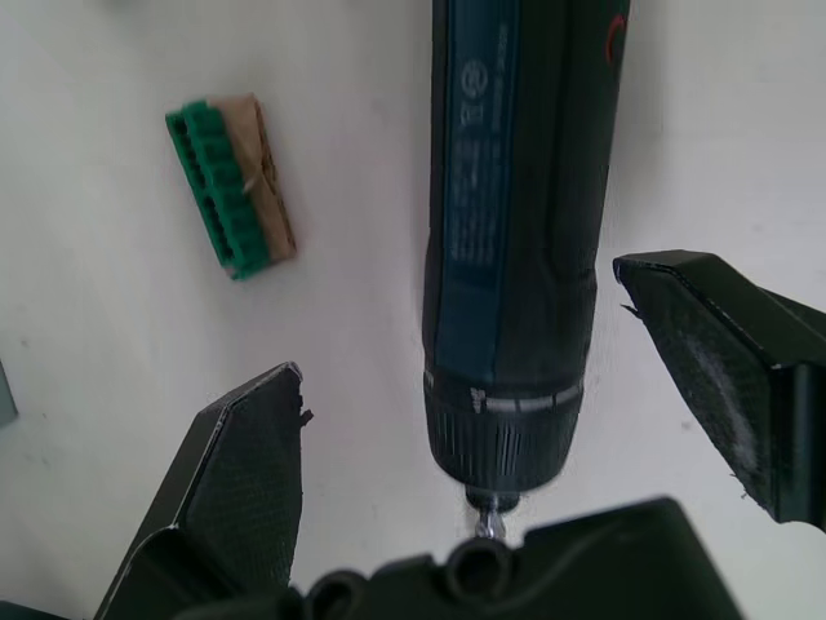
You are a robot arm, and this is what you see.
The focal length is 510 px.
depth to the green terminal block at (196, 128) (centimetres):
15
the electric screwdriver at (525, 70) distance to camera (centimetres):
9
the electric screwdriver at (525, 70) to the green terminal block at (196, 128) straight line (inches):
4
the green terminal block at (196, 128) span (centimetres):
5
